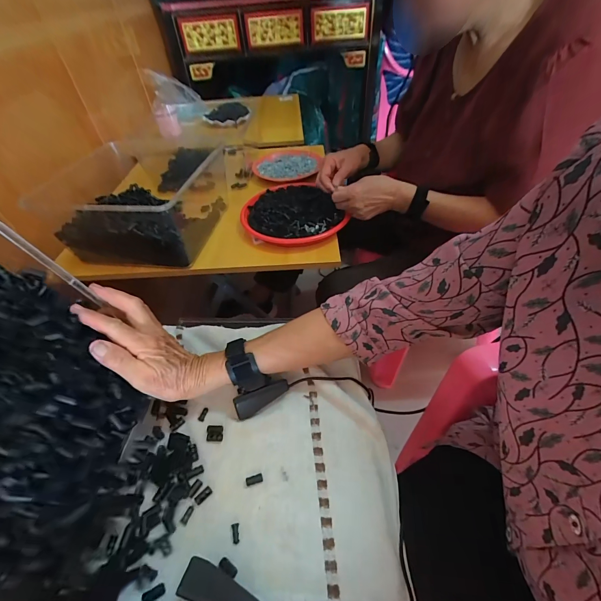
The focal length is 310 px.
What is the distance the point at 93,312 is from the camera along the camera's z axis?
1.129 feet

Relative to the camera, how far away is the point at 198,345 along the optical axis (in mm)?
475

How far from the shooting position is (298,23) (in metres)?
1.305

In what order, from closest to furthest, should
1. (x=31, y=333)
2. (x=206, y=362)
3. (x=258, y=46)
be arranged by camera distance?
(x=31, y=333)
(x=206, y=362)
(x=258, y=46)

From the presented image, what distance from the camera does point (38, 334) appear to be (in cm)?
30.3

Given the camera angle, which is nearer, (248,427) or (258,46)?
(248,427)

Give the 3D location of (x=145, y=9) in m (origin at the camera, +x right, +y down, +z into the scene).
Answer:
(-0.606, -1.143, 1.226)

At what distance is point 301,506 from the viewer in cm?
32.8

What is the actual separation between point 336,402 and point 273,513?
0.138 metres

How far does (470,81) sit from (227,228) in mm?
539

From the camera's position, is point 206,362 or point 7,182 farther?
point 7,182

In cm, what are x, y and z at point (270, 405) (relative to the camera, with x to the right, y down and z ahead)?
(-3.8, 13.4, 39.8)

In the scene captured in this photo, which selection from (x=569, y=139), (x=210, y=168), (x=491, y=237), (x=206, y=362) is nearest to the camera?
(x=491, y=237)

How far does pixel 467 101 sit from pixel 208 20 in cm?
127.4

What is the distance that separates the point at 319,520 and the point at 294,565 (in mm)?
43

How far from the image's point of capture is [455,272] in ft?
0.904

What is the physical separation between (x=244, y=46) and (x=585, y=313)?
5.538ft

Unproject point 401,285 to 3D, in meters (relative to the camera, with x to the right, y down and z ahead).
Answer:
(0.106, -0.016, 0.328)

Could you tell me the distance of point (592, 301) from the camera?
20.1 centimetres

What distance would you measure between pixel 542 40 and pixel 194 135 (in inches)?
39.02

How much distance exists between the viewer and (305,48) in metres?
1.327

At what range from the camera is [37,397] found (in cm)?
28.5

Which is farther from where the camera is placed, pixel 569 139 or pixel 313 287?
pixel 313 287
